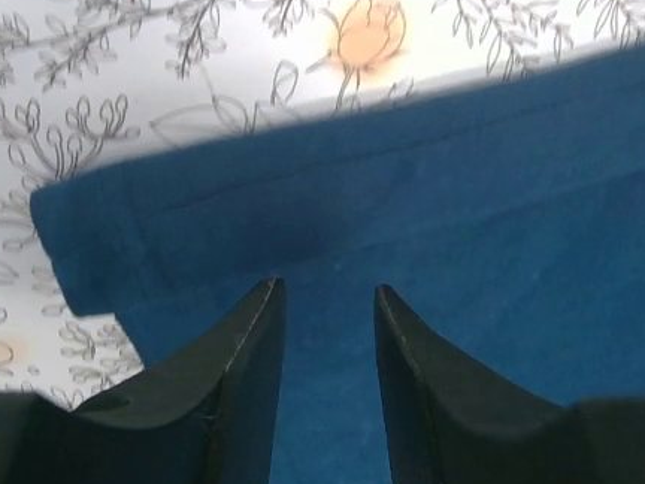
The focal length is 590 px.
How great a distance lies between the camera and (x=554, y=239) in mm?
178

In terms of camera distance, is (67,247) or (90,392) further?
(90,392)

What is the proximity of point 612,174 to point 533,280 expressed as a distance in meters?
0.042

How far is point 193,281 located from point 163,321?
0.078 ft

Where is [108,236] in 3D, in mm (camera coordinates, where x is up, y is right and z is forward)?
(1, -54, 149)

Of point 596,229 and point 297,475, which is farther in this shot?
point 297,475

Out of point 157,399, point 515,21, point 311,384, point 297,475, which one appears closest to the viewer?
point 157,399

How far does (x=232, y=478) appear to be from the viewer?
77 millimetres

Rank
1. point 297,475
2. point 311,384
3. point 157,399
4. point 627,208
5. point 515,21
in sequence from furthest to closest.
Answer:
1. point 297,475
2. point 311,384
3. point 627,208
4. point 515,21
5. point 157,399

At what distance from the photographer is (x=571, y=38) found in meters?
0.151

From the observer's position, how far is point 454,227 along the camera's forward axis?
0.172 meters

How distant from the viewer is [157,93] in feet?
0.479

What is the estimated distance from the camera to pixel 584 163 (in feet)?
0.520

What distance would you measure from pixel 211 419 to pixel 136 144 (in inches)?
3.95

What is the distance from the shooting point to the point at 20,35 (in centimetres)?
13.6

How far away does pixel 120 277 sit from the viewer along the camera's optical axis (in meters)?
0.154

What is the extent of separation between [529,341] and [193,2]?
0.487 ft

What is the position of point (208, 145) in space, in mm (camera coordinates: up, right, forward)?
(25, -29, 151)

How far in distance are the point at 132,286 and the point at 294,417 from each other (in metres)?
0.078

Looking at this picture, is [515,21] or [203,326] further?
[203,326]

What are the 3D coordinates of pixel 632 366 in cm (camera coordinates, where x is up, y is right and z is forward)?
(-4.5, 11.2, 21.0)

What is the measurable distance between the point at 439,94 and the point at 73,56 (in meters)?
0.092

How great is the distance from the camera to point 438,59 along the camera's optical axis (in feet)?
0.491
